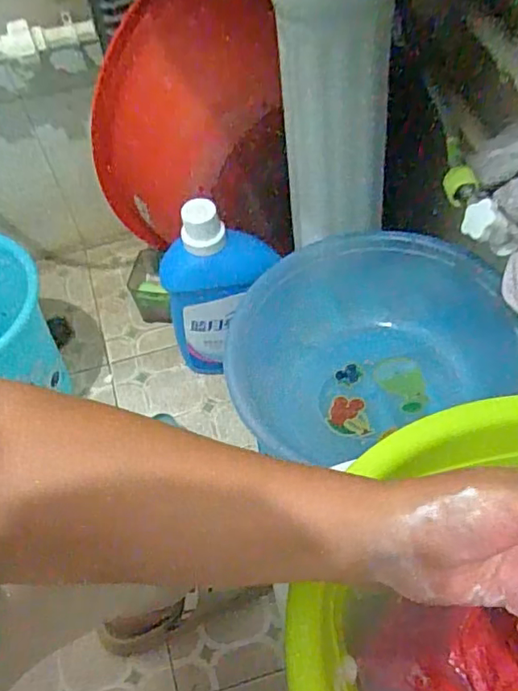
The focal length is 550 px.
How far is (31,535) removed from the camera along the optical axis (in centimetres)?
27.5

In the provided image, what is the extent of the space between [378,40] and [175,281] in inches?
15.47

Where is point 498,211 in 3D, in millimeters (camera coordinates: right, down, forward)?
(226, -115, 550)

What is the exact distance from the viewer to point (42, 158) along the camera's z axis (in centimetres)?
107.0

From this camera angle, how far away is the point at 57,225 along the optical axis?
113.9 centimetres

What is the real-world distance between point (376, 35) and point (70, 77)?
0.507 meters

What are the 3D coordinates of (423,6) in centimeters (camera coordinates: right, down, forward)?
(17.0, -32.5, 65.0)

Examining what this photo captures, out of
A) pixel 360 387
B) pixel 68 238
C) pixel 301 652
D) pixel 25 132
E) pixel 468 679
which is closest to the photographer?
pixel 301 652

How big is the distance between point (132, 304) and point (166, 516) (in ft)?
2.855

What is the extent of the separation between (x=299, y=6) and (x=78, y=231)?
0.635 m

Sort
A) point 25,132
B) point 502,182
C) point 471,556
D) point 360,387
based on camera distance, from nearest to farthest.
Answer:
point 471,556, point 502,182, point 360,387, point 25,132

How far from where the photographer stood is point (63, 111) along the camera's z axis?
1.017 metres

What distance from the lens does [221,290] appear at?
2.778 feet

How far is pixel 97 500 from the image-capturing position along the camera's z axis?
0.900ft

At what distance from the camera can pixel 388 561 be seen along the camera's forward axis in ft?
0.857

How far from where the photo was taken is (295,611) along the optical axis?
30.3cm

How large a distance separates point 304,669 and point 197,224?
24.59 inches

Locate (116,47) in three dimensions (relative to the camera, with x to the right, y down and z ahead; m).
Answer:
(-0.185, -0.372, 0.869)

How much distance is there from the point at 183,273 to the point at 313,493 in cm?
62.4

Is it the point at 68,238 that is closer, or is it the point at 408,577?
the point at 408,577

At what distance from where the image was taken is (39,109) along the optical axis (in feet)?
3.326

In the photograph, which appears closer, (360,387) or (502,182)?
(502,182)

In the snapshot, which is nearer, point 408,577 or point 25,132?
point 408,577
